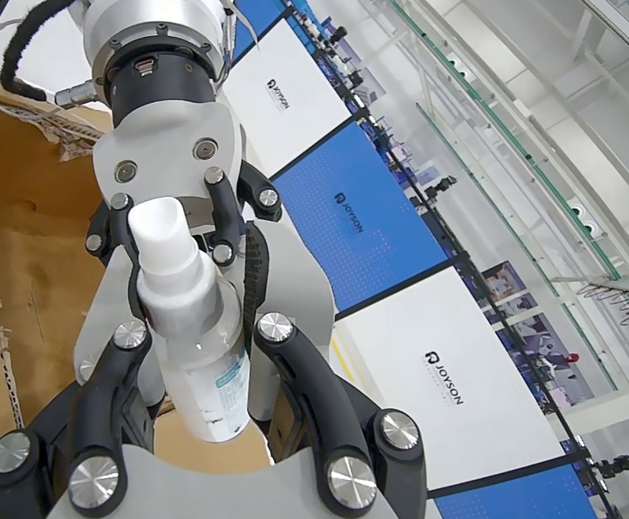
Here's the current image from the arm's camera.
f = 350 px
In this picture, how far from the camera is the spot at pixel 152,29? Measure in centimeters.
~16.9 centimeters.
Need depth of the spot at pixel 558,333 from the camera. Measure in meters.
~5.474 meters.
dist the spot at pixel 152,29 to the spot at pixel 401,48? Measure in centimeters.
~687.8 centimeters.
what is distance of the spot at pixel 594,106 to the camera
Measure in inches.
~205.5 inches.
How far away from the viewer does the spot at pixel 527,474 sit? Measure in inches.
~101.9 inches.
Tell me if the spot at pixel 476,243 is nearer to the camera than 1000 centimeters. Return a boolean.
True
